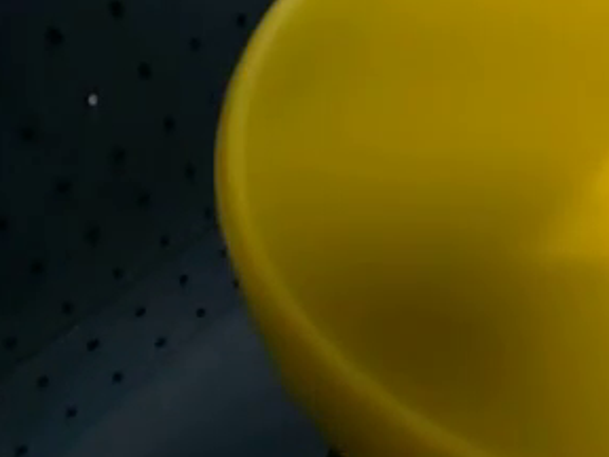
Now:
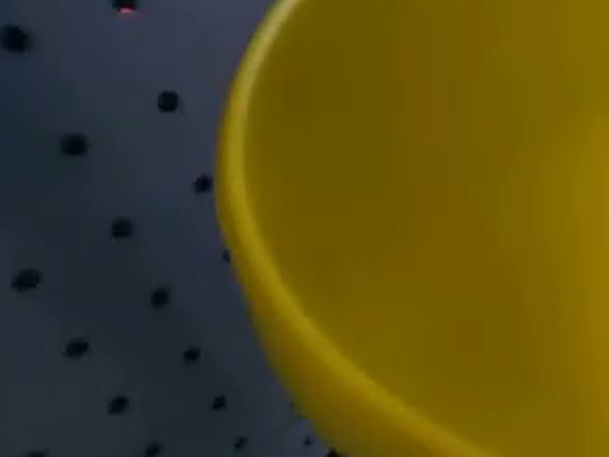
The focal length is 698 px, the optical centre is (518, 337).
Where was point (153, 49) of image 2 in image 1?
out of view
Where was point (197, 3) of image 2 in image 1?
out of view
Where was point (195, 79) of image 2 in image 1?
out of view
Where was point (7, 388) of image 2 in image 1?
out of view
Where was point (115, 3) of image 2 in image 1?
out of view
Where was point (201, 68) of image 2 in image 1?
out of view
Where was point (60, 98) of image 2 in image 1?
out of view
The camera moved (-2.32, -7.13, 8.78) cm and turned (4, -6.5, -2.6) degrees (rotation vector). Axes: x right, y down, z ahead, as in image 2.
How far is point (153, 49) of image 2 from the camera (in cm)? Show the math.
Same point in image 1: out of view, so can't triangulate
Depth by eye ~ 19.2 cm
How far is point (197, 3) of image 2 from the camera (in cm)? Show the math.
Same point in image 1: out of view, so can't triangulate
Depth by eye ~ 19.5 cm
